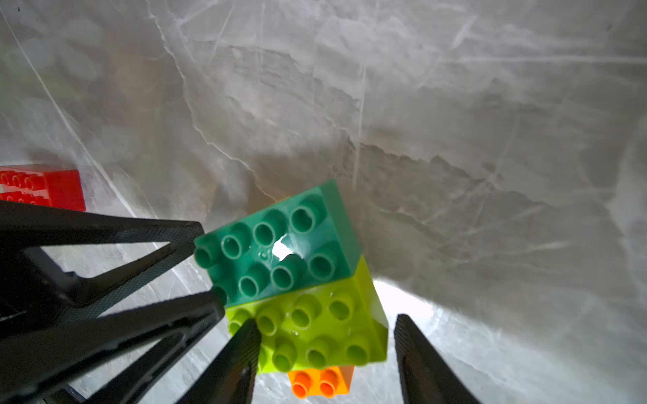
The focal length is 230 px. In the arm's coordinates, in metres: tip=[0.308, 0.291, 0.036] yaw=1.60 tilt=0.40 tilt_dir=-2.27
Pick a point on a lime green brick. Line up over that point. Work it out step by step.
Lime green brick: at (315, 325)
Spot straight below the gripper: (323, 330)
Offset right in the picture ≈ 0.000 m
Offset up in the picture ≈ 0.008 m
Picture right, in the arm's axes = (cos(yaw), sin(yaw)) = (cos(1.60), sin(1.60)) = (-0.029, 1.000)
Picture up, in the arm's axes = (-sin(yaw), cos(yaw)) = (-1.000, -0.029)
Move = offset right · picture right + offset up · picture up = 0.000 · (-0.029, 1.000) + 0.008 · (-1.000, -0.029) = (-0.008, 0.000) m
Goal = tip + move = (0.308, 0.291) + (-0.008, 0.000) = (0.300, 0.291) m
Distance to move = √((-0.008)² + 0.000²) = 0.008 m
Lined up already (within 0.02 m)? 0.008 < 0.02, so yes
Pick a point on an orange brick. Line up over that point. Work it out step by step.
Orange brick: at (322, 381)
Spot straight below the gripper: (323, 330)
Offset right in the picture ≈ 0.000 m
Offset up in the picture ≈ -0.024 m
Picture right, in the arm's axes = (cos(yaw), sin(yaw)) = (cos(1.60), sin(1.60)) = (-0.029, 1.000)
Picture up, in the arm's axes = (-sin(yaw), cos(yaw)) = (-1.000, -0.029)
Move = offset right · picture right + offset up · picture up = 0.000 · (-0.029, 1.000) + (-0.024) · (-1.000, -0.029) = (0.024, 0.001) m
Goal = tip + move = (0.308, 0.291) + (0.024, 0.001) = (0.332, 0.292) m
Distance to move = √(0.024² + 0.001²) = 0.024 m
Lined up already (within 0.02 m)? 0.024 ≥ 0.02, so no
